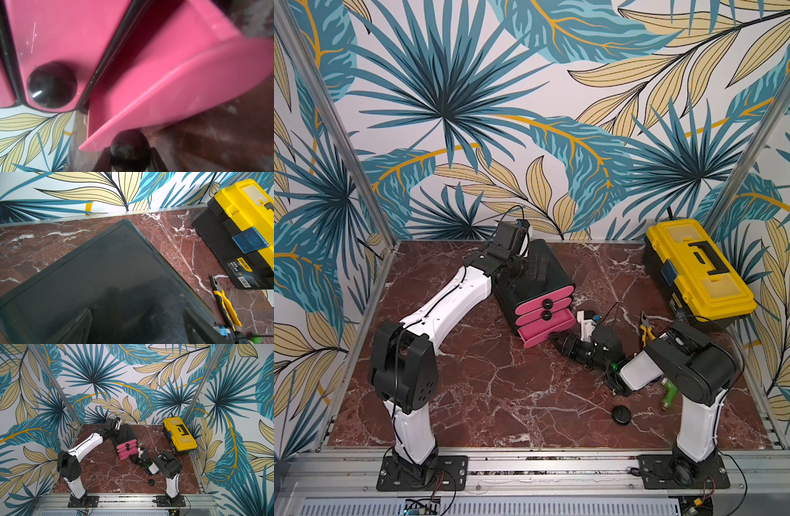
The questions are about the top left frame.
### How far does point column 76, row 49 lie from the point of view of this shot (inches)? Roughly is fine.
3 inches.

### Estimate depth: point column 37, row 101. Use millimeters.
71 millimeters or so.

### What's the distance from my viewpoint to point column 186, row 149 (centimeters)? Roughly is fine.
Depth: 9 centimeters.

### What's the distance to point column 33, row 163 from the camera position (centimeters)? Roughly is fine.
It's about 51 centimeters away.

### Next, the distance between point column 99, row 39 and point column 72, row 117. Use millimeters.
Around 656 millimeters.

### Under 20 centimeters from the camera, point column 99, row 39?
yes

